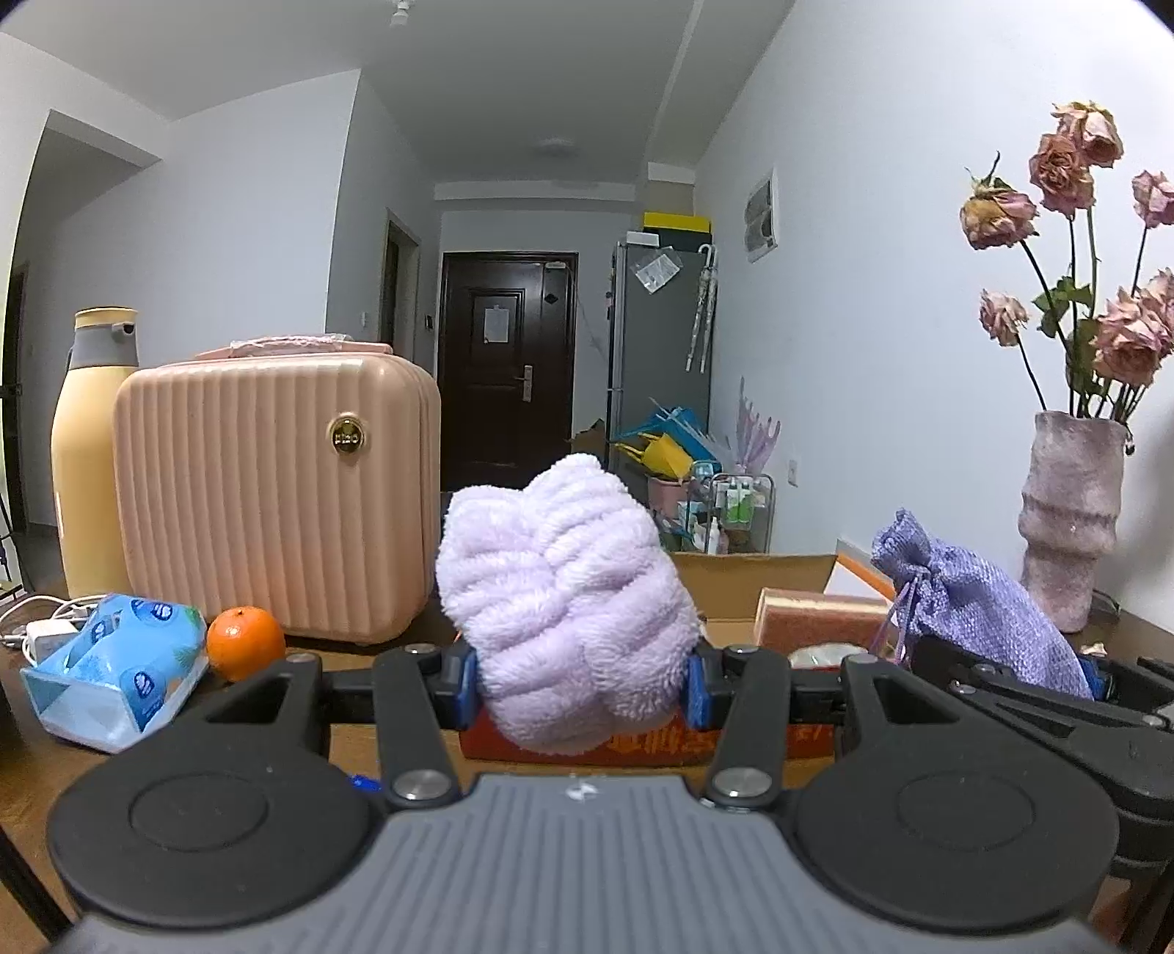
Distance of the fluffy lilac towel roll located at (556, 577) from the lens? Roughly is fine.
It's 0.12 m away.
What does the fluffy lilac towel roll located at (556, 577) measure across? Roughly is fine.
About 0.05 m.
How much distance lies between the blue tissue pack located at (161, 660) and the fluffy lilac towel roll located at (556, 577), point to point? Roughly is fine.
approx 0.31 m
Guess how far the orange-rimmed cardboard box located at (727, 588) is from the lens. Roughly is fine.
Estimated at 0.50 m.
